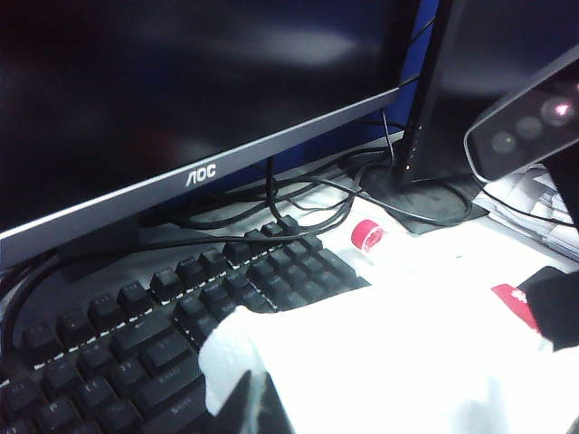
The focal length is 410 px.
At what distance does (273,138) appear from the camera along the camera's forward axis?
285mm

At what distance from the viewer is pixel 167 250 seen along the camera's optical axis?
1.178ft

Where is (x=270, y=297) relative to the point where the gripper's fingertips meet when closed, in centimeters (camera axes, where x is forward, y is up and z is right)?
(20.2, -1.9, -1.0)

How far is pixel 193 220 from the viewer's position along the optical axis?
1.326 feet

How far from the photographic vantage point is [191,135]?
22.3 centimetres

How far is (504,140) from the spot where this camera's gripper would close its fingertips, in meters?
0.119

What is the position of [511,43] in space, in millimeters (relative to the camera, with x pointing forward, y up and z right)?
(453, 191, 235)

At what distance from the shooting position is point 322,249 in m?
0.345

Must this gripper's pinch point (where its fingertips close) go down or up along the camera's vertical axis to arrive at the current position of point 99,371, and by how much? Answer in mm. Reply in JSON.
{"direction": "down", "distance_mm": 48}

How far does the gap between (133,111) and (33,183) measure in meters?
0.052

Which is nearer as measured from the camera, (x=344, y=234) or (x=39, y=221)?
(x=39, y=221)

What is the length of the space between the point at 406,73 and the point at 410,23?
65 mm

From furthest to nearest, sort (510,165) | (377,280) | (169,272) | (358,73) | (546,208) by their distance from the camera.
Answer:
(546,208) → (377,280) → (358,73) → (169,272) → (510,165)

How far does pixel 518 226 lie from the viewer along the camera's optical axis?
51.1 cm

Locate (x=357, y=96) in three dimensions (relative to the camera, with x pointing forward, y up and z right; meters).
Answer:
(0.376, 0.111, 0.055)

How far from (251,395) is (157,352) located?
179 millimetres

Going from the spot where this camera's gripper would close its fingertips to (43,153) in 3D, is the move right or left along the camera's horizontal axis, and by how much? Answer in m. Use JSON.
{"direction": "left", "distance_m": 0.090}

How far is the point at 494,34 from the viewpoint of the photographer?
0.432 m

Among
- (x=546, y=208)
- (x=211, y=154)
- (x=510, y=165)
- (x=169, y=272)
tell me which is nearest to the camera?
(x=510, y=165)

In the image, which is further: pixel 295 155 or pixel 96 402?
pixel 295 155

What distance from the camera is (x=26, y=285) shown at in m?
0.280

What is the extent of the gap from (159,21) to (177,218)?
0.240m

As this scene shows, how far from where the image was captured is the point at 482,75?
462mm

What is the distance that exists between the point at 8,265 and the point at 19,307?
0.128 m

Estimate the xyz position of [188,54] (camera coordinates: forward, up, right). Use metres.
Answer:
(0.201, 0.079, -0.053)

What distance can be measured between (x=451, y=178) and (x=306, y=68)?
0.346 m

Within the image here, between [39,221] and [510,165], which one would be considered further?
[39,221]
